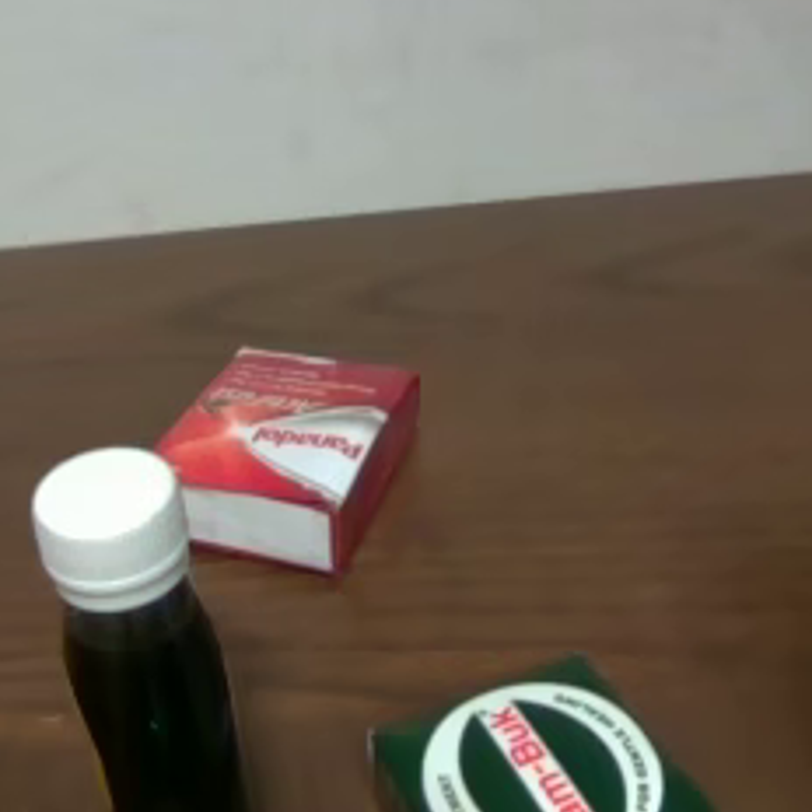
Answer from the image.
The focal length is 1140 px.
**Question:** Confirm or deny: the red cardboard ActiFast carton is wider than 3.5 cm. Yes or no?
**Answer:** yes

